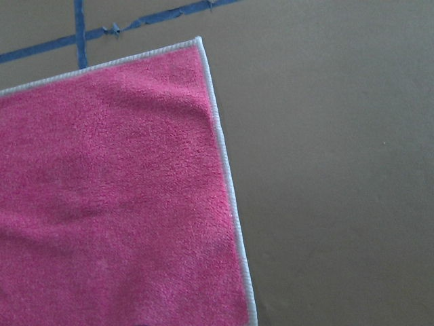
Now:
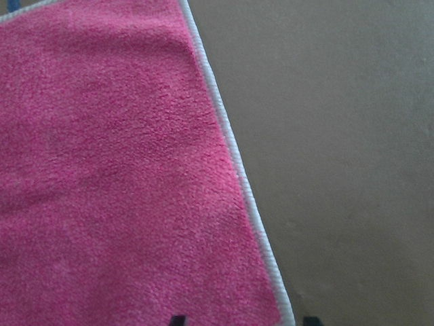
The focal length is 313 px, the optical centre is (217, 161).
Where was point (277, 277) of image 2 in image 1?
[250, 292]
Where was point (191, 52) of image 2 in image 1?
[209, 118]
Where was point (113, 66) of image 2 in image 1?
[151, 121]
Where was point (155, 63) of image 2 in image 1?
[182, 122]
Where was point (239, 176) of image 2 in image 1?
[232, 215]
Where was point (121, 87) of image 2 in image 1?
[156, 138]
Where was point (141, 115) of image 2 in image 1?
[168, 161]
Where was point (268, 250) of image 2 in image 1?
[247, 272]
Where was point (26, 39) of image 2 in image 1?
[90, 92]
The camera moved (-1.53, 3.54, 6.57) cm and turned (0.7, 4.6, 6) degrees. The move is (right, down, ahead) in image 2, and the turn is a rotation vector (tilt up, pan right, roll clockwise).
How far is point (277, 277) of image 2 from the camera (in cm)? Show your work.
Match in image 1: (250, 292)
Lens distortion: small
Corrected for the turn = (250, 292) rotated by (-0.7, -4.6, -6) degrees = (239, 293)
Parallax in x = 239 - 277 = -38 px
Pixels from centre = 239 - 217 = 22 px
Depth = (focal length · move right - pixels from centre · move ahead) / parallax = (313 · (-1.53) - 22 · 6.57) / (-38) = (-478.89 - 144.54) / (-38) = -623.43 / (-38) = 16.4 cm
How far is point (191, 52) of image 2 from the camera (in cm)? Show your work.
Match in image 1: (209, 118)
Lens distortion: small
Corrected for the turn = (209, 118) rotated by (-0.7, -4.6, -6) degrees = (180, 124)
Parallax in y = 124 - 52 = 72 px
Pixels from centre = 124 - 161 = -37 px
Depth = (focal length · move down - pixels from centre · move ahead) / parallax = (313 · 3.54 - (-37) · 6.57) / 72 = (1108.02 - (-243.09)) / 72 = 1351.11 / 72 = 18.8 cm
